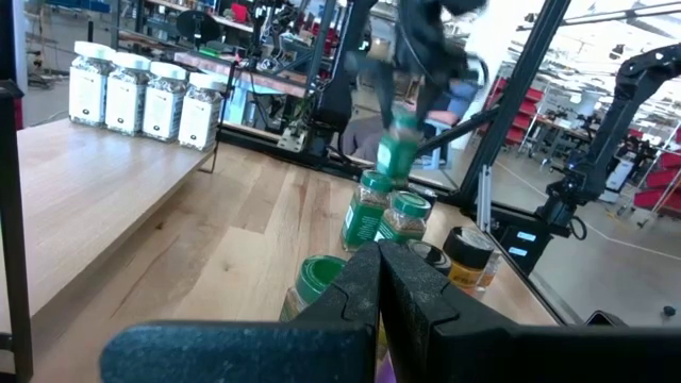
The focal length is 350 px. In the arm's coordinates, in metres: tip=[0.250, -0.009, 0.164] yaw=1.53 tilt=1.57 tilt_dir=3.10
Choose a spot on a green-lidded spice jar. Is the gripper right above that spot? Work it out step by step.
Green-lidded spice jar: pixel (369, 203)
Where the gripper would land: below the image
Gap right in the image ≈ 0.052 m
Gap up in the image ≈ 0.319 m
Image right, in the arm's axes = (cos(yaw), sin(yaw)) = (cos(1.53), sin(1.53)) = (0.041, 0.999)
Image up, in the arm's axes = (-sin(yaw), cos(yaw)) = (-0.999, 0.041)
Move = gap right × image right + gap up × image up = 0.052 × (0.041, 0.999) + 0.319 × (-0.999, 0.041) = (-0.317, 0.065) m
Goal = tip + move = (0.250, -0.009) + (-0.317, 0.065) = (-0.067, 0.056) m
Length of the move = √((-0.317)² + 0.065²) = 0.324 m
Lined up (within 0.02 m)? 0.324 ≥ 0.02, so no
